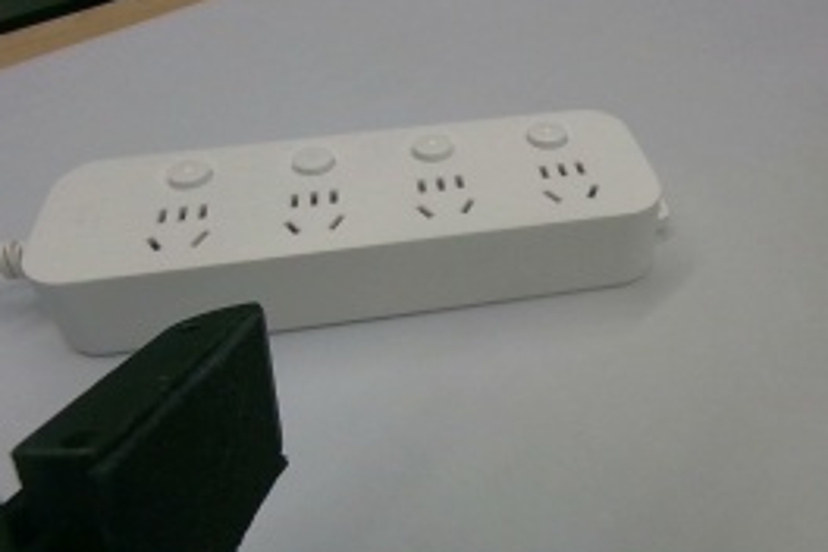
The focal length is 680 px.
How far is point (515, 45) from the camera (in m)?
0.376
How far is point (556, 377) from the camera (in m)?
0.216
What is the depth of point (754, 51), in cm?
36.9
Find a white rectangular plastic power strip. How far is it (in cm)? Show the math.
Location: (349, 227)
Edges: (23, 267), (658, 186)
Apparent size = √((658 - 23)² + (267 - 186)²) = 640 px
Actual size ≈ 20.1 cm
Distance = focal length × actual size / apparent size = 680 × 20.1 / 640 = 21.4 cm
